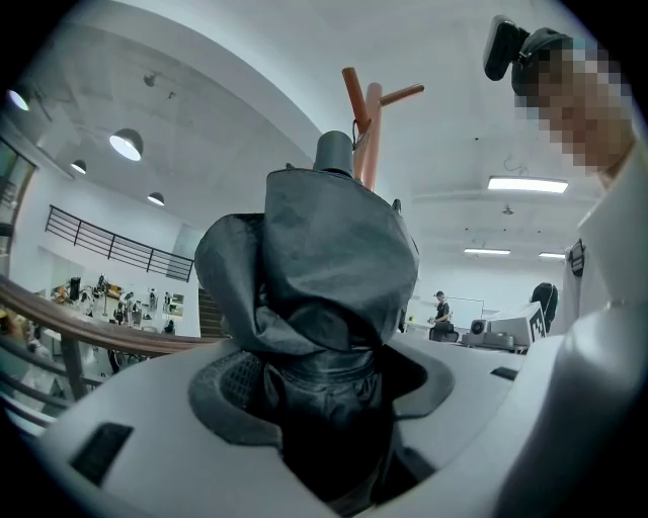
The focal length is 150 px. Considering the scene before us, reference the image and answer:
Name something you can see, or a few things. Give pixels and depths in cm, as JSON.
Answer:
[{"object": "black folded umbrella", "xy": [324, 264], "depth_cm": 6.8}]

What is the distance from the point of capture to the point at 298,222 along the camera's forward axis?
0.069 meters

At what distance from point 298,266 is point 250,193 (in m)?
4.782

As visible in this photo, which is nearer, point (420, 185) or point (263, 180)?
point (420, 185)

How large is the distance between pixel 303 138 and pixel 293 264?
3.865 feet

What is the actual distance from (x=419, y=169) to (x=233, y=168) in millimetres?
3852

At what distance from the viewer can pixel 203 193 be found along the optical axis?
3784mm

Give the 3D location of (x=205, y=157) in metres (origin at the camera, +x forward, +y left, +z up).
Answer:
(2.548, 2.677, 2.266)

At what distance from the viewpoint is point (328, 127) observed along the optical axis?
0.879m

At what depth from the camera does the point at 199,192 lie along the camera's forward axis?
3703 millimetres

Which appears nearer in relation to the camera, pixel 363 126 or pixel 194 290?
pixel 363 126

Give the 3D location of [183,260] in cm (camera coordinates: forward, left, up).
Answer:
(436.0, 504.4, -10.4)

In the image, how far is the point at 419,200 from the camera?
2.724 metres

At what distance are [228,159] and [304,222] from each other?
401.4 centimetres

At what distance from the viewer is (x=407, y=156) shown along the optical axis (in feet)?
5.941

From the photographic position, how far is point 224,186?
3643 mm

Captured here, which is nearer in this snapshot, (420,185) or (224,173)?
(420,185)

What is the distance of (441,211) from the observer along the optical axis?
2.830 meters
